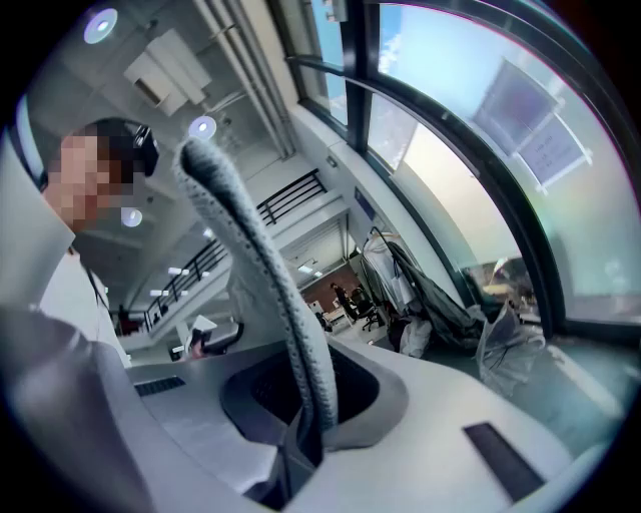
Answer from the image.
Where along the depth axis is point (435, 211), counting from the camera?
1.27 metres

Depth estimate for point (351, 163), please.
1.83 metres

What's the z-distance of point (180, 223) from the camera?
3.84 metres

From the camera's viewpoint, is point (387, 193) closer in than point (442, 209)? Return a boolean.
False

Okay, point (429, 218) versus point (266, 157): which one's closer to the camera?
Point (429, 218)

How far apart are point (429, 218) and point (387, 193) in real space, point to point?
0.57 metres

